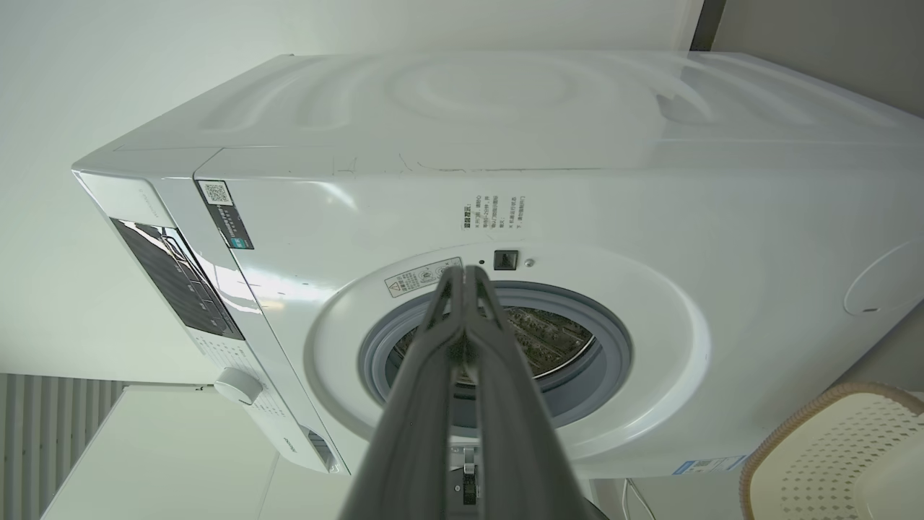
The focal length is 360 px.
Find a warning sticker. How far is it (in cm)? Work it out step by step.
Pixel: (492, 211)
Opposite edges: (463, 211), (525, 213)
Size in the image = √((525 - 463)² + (213 - 211)²) = 62 px
Actual size ≈ 4.9 cm
Distance from the camera = focal length · actual size / size in the image = 360 · 4.9 / 62 = 28.5 cm
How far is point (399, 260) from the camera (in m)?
0.31
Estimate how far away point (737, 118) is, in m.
0.35
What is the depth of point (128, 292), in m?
1.11
